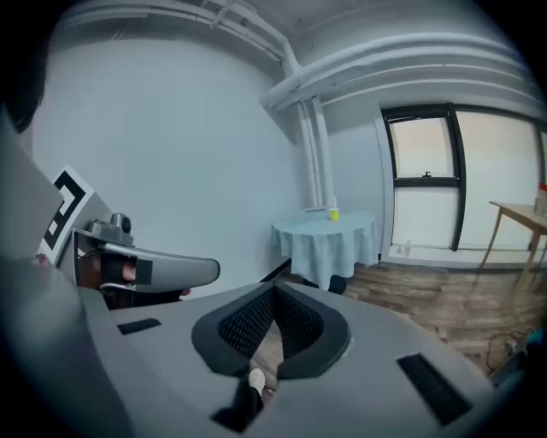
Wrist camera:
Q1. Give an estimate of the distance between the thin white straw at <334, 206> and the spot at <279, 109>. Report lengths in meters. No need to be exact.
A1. Approx. 1.4 m.

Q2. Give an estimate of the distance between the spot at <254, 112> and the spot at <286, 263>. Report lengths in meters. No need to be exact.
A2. Approx. 1.8 m.

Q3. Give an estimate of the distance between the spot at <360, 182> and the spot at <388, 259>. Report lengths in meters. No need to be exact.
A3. Approx. 1.0 m.

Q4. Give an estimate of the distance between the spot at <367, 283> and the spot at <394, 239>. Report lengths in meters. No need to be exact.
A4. Approx. 0.7 m.

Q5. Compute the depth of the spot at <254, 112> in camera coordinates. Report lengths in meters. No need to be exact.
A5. Approx. 1.1 m.

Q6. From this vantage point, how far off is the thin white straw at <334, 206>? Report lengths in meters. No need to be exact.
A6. Approx. 0.9 m.

